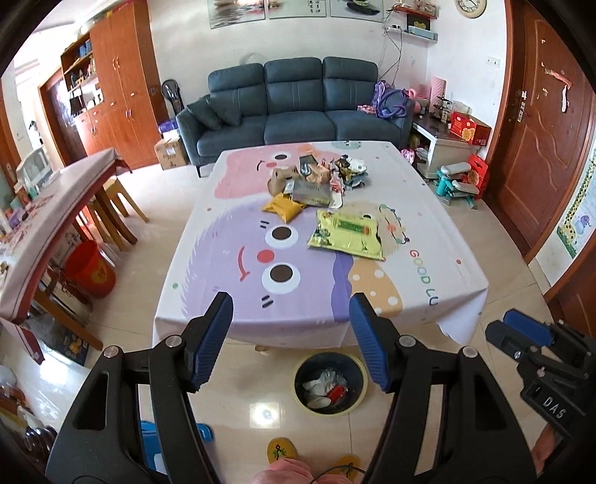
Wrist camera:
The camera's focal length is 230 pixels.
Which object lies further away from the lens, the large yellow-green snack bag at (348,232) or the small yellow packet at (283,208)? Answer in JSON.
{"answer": "small yellow packet"}
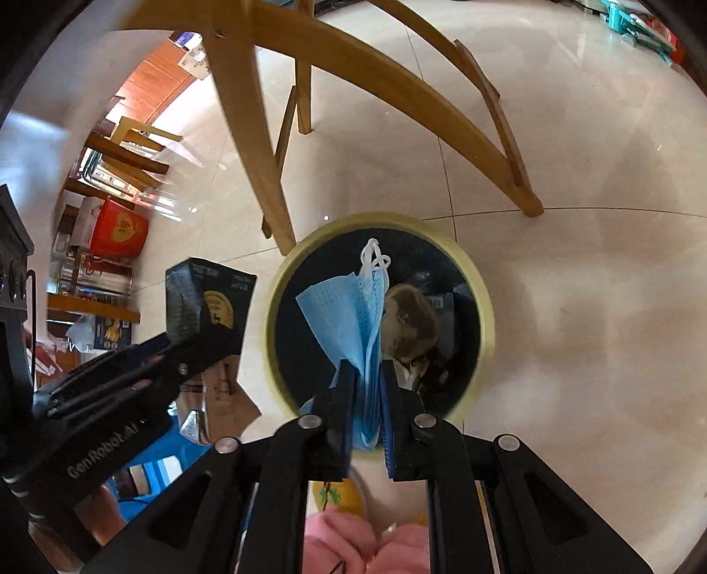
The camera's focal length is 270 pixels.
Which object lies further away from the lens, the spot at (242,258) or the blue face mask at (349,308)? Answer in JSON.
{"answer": "spot at (242,258)"}
